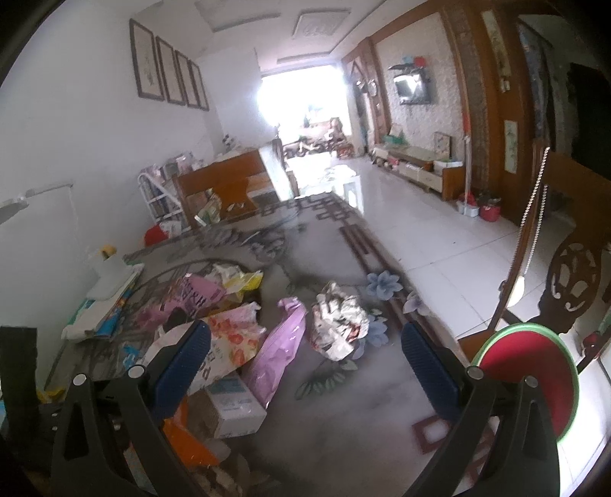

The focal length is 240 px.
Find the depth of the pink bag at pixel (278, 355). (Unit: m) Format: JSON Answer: {"estimate_m": 0.24}
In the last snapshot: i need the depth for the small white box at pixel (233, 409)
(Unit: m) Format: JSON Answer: {"estimate_m": 0.17}
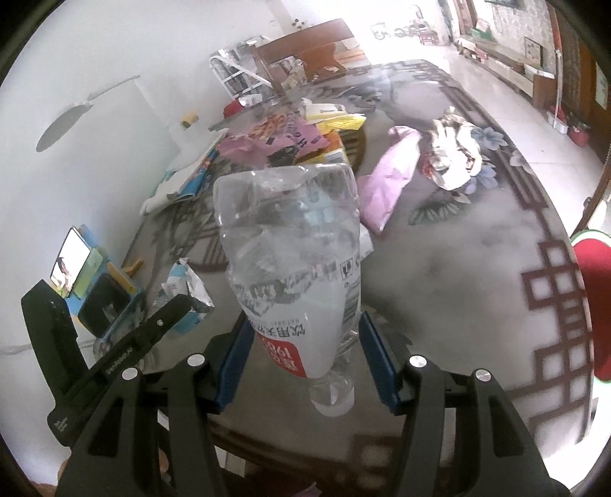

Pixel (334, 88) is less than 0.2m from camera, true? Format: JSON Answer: {"estimate": false}
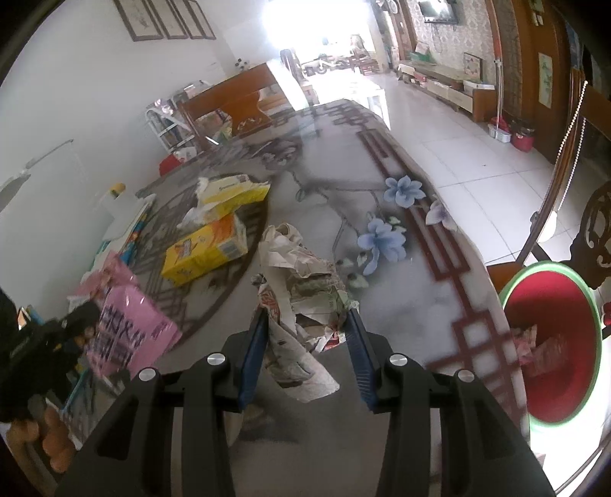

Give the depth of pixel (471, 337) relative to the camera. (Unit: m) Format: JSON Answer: {"estimate_m": 0.15}
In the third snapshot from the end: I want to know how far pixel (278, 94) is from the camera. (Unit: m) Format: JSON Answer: {"estimate_m": 4.09}
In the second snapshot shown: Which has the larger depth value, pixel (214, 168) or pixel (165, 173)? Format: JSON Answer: {"estimate": "pixel (165, 173)"}
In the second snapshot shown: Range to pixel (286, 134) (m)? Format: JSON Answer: {"estimate_m": 0.23}
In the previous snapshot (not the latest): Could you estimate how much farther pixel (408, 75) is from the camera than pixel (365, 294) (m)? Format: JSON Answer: {"estimate_m": 0.20}
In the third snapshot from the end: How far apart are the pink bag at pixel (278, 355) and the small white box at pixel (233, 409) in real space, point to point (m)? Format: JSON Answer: {"estimate_m": 0.08}
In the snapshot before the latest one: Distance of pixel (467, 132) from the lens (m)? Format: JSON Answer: {"estimate_m": 0.17}
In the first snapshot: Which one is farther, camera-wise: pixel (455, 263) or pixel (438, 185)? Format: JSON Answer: {"estimate": "pixel (438, 185)"}
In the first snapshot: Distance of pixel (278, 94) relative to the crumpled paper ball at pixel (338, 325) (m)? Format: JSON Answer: {"estimate_m": 5.27}
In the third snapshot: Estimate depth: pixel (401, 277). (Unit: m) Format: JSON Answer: {"estimate_m": 0.21}
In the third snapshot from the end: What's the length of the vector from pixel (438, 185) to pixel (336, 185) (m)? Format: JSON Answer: {"estimate_m": 1.19}
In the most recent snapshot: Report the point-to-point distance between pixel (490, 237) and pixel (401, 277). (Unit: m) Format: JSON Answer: {"estimate_m": 1.15}
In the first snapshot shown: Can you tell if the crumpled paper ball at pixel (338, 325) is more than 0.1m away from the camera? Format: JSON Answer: {"estimate": true}
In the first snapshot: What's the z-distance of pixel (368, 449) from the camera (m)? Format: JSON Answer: {"estimate_m": 0.16}
